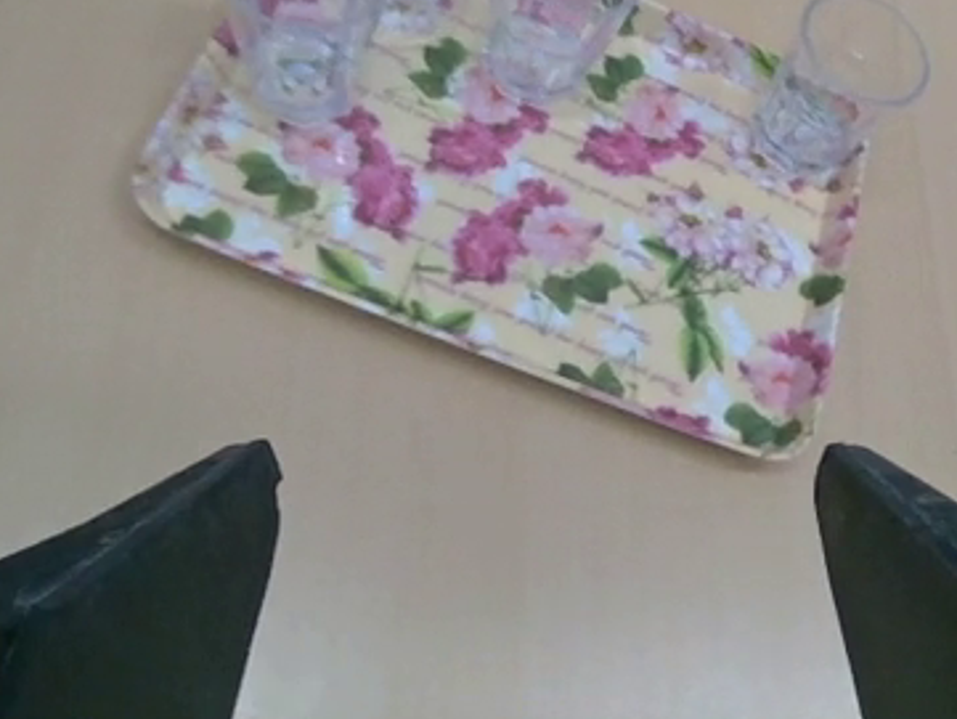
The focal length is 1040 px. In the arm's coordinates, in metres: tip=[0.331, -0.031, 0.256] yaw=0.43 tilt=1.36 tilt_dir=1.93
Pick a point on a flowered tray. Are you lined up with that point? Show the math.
Flowered tray: at (600, 242)
Where the gripper would land, going straight down: (366, 696)
Gap right in the image ~ 0.084 m
Gap up in the image ~ 0.193 m
Image right, in the arm's axes = (cos(yaw), sin(yaw)) = (cos(0.43), sin(0.43)) = (0.909, 0.417)
Image up, in the arm's axes = (-sin(yaw), cos(yaw)) = (-0.417, 0.909)
Move = gap right * image right + gap up * image up = 0.084 * (0.909, 0.417) + 0.193 * (-0.417, 0.909) = (-0.004, 0.210) m
Target = tip + move = (0.331, -0.031) + (-0.004, 0.210) = (0.327, 0.179) m
Distance to move = sqrt((-0.004)**2 + 0.210**2) = 0.210 m
Lined up (within 0.02 m)? 0.210 >= 0.02, so no
